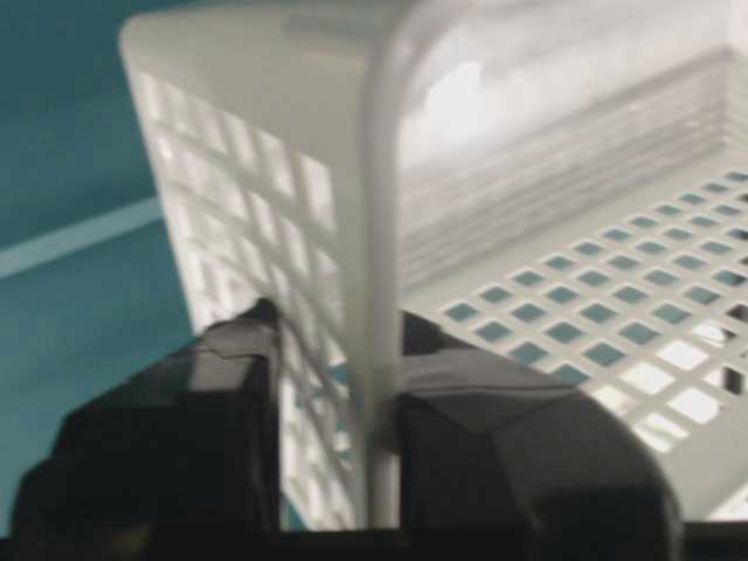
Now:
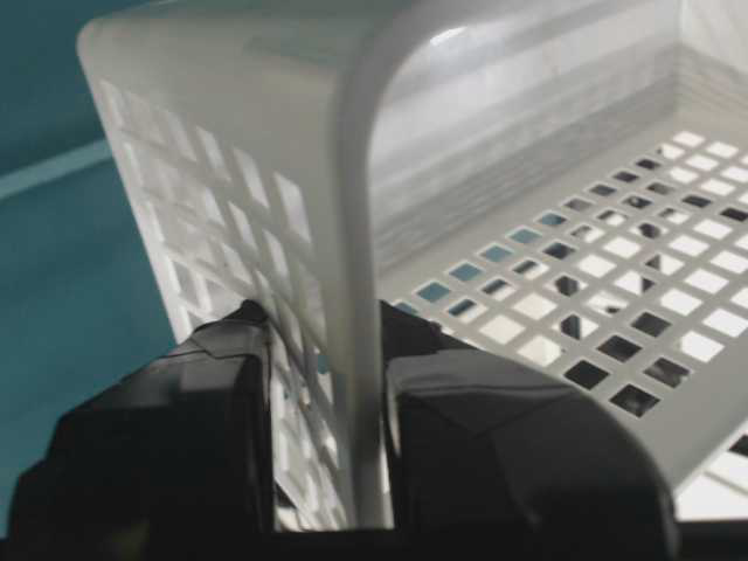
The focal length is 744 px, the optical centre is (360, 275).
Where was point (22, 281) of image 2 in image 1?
[174, 304]
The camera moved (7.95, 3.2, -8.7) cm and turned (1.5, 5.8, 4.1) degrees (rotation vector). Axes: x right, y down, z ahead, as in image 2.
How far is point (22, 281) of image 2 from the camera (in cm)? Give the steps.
Match in image 1: (174, 304)
Lens distortion: small
Without the rotation = (174, 304) rotated by (-1.5, -5.8, -4.1) degrees = (95, 341)
Shift in x = 95 - 22 = 73 px
Pixels from centre = 95 - 360 = -265 px
Depth = (focal length · move right - pixels from centre · move ahead) / shift = (744 · 7.95 - (-265) · (-8.7)) / 73 = (5914.8 - 2305.5) / 73 = 3609.3 / 73 = 49.4 cm
